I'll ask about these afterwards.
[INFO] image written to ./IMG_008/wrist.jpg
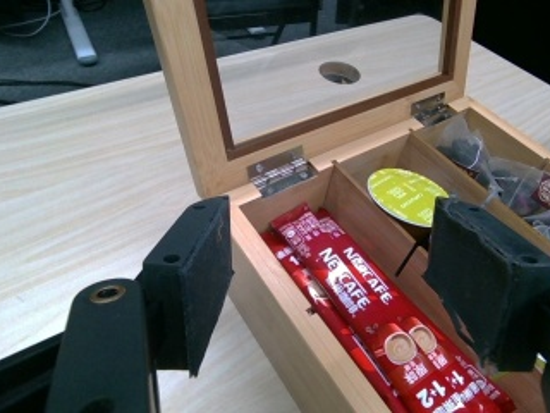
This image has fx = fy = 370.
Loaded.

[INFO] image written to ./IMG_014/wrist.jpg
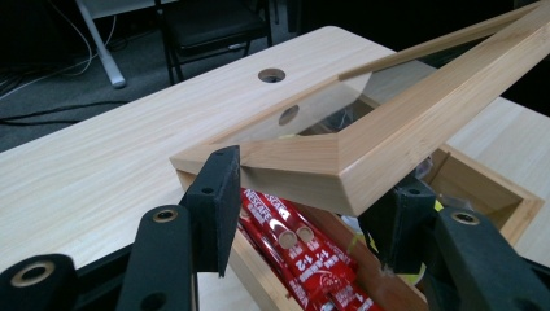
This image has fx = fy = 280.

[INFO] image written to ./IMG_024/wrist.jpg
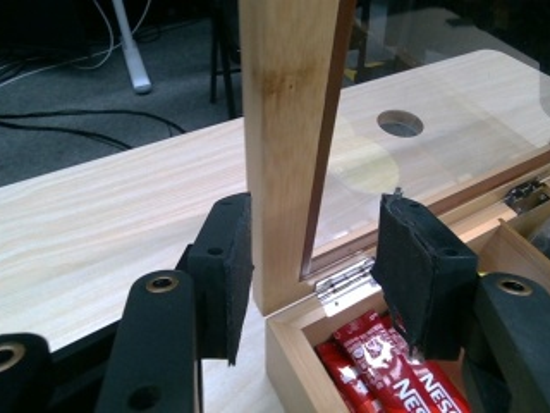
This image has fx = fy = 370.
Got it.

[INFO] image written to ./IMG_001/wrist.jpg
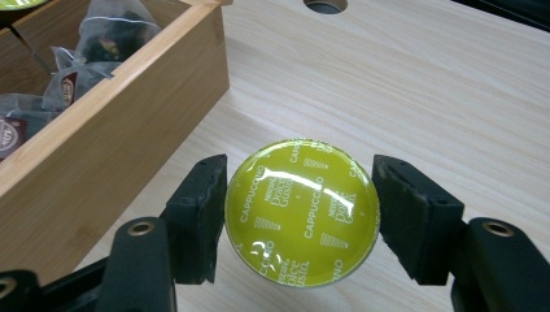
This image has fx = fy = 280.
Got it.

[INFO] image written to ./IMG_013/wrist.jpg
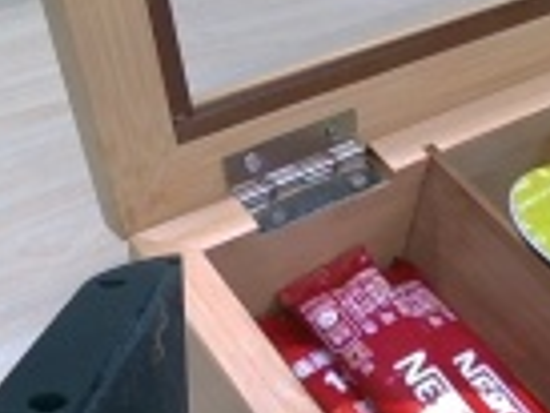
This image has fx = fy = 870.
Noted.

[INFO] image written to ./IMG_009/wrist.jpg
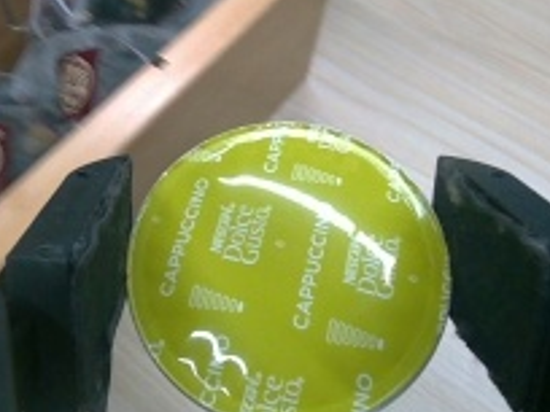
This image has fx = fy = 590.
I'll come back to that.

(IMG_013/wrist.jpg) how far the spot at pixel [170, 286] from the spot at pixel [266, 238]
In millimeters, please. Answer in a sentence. That's roughly 109 millimetres.
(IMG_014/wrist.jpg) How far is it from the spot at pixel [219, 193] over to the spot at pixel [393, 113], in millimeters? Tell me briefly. Somewhere around 62 millimetres.
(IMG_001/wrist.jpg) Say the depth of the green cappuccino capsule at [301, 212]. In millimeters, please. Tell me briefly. Estimated at 79 millimetres.
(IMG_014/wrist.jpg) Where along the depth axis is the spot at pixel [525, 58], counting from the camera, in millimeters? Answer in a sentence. Its depth is about 124 millimetres.
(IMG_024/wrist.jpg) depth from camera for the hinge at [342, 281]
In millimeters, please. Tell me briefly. Close to 184 millimetres.
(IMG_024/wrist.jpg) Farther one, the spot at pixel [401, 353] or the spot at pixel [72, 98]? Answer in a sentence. It's the spot at pixel [72, 98].
